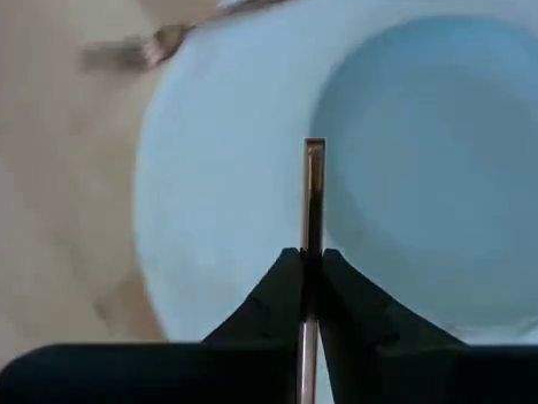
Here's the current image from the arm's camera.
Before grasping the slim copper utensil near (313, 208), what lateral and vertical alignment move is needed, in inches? Right by 0.0 inches and up by 0.7 inches.
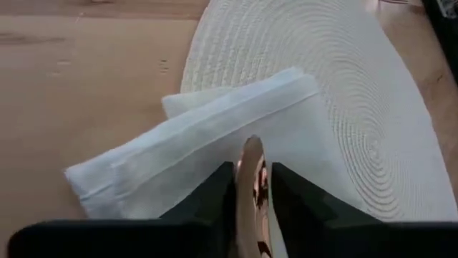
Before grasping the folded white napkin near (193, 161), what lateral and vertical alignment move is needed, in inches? Left by 1.1 inches and up by 0.2 inches.
